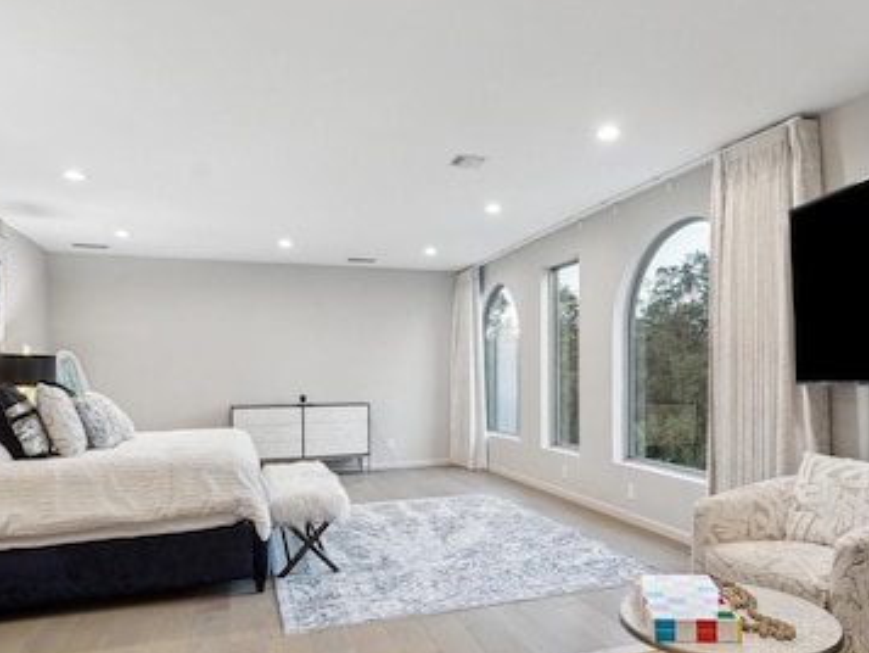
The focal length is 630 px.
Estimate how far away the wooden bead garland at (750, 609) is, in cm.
195.4
